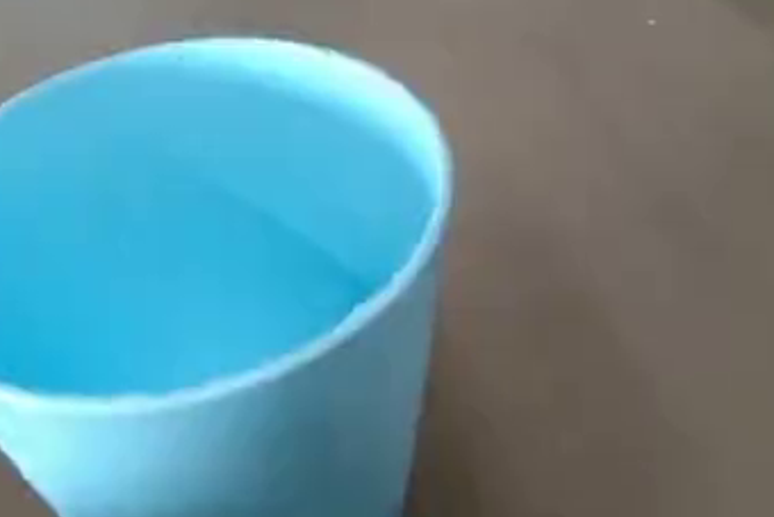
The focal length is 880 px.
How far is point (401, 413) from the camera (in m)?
0.117
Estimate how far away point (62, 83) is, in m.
0.135
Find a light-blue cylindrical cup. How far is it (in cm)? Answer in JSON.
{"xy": [165, 267], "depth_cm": 15.0}
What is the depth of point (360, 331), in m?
0.096
